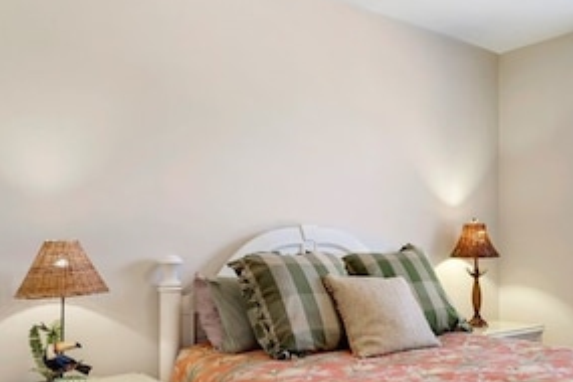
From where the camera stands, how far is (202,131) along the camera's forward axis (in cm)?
314

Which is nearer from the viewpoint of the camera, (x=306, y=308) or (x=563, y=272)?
(x=306, y=308)

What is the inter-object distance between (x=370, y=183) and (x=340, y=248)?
0.52 metres

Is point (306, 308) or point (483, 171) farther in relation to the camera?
point (483, 171)

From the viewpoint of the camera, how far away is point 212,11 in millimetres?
3225

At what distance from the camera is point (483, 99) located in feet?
14.0

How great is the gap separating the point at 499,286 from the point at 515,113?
4.32 ft

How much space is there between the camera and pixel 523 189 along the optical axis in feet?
13.4

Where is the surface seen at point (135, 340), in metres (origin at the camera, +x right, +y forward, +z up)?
(-0.66, 2.84, -0.70)

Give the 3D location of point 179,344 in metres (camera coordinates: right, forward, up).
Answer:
(-0.48, 2.91, -0.74)

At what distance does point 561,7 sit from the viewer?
344cm

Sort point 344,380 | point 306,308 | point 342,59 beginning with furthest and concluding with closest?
point 342,59 > point 306,308 > point 344,380

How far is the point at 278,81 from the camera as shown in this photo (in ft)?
11.1

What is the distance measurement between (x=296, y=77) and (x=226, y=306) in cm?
142

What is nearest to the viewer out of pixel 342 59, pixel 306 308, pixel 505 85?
pixel 306 308

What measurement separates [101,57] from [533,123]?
9.23ft

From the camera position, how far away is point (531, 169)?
13.2 ft

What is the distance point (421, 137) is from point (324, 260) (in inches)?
54.9

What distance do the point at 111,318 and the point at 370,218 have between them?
1601 millimetres

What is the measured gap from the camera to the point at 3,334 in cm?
258

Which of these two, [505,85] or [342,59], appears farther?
[505,85]

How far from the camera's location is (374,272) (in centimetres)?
300

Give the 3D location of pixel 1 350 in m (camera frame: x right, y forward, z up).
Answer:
(-1.10, 2.57, -0.65)
